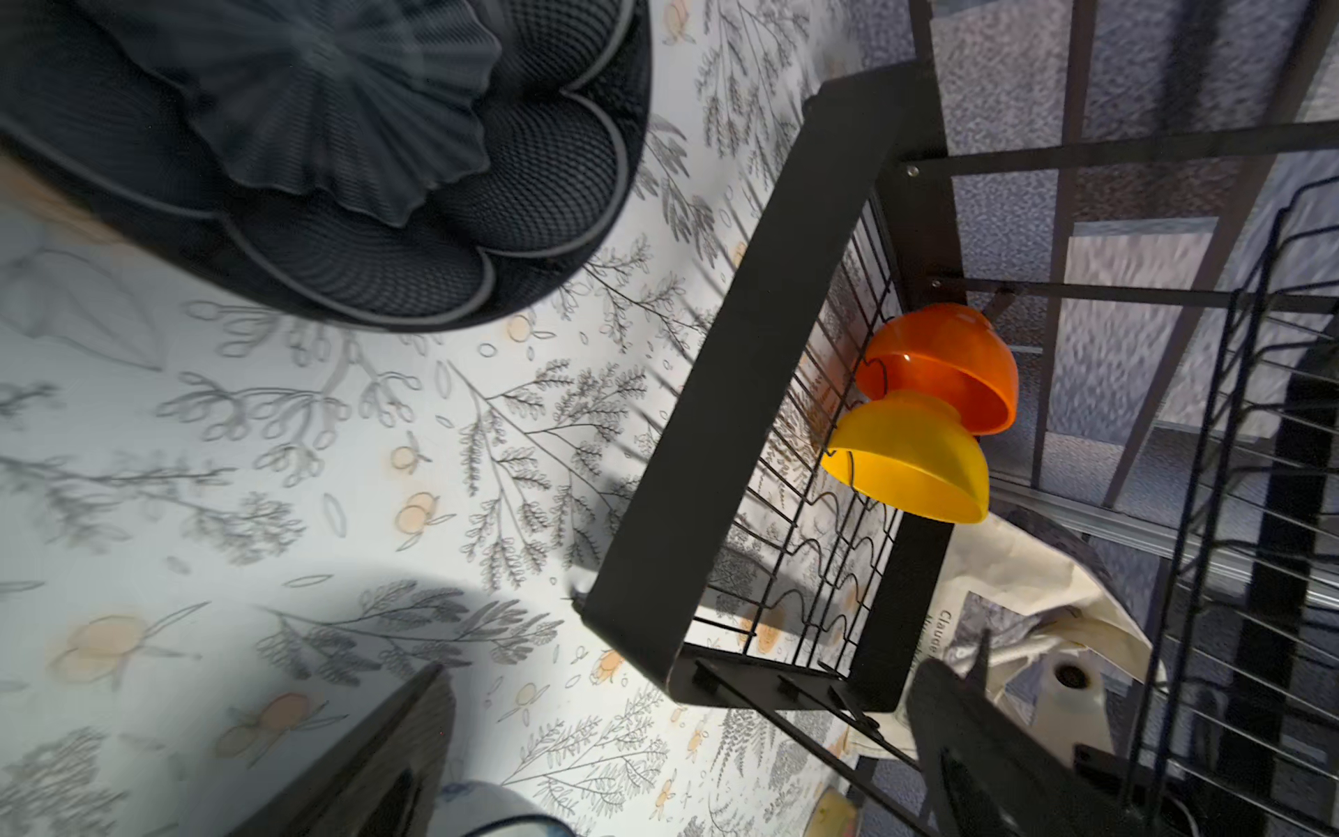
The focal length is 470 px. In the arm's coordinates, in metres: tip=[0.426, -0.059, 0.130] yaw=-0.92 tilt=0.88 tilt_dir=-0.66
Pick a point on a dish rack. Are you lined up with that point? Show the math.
Dish rack: at (736, 501)
Spot straight below the gripper: (443, 516)
Error right in the image ≈ 0.072 m
Error up in the image ≈ 0.002 m
Image right, in the arm's axes = (cos(yaw), sin(yaw)) = (cos(-0.92), sin(-0.92)) = (0.606, -0.796)
Image up, in the arm's axes = (-sin(yaw), cos(yaw)) = (0.796, 0.606)
Move = error right × image right + error up × image up = 0.072 × (0.606, -0.796) + 0.002 × (0.796, 0.606) = (0.045, -0.056) m
Target = tip + move = (0.426, -0.059) + (0.045, -0.056) = (0.471, -0.115) m
Distance to move = √(0.045² + (-0.056)²) = 0.072 m
Lined up (within 0.02 m)? 0.072 ≥ 0.02, so no
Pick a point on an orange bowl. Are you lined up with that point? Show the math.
Orange bowl: at (936, 353)
Spot straight below the gripper: (443, 516)
Error right in the image ≈ 0.273 m
Error up in the image ≈ 0.028 m
Image right, in the arm's axes = (cos(yaw), sin(yaw)) = (cos(-0.92), sin(-0.92)) = (0.606, -0.796)
Image up, in the arm's axes = (-sin(yaw), cos(yaw)) = (0.796, 0.606)
Move = error right × image right + error up × image up = 0.273 × (0.606, -0.796) + 0.028 × (0.796, 0.606) = (0.188, -0.200) m
Target = tip + move = (0.426, -0.059) + (0.188, -0.200) = (0.614, -0.259) m
Distance to move = √(0.188² + (-0.200)²) = 0.274 m
Lined up (within 0.02 m)? 0.274 ≥ 0.02, so no
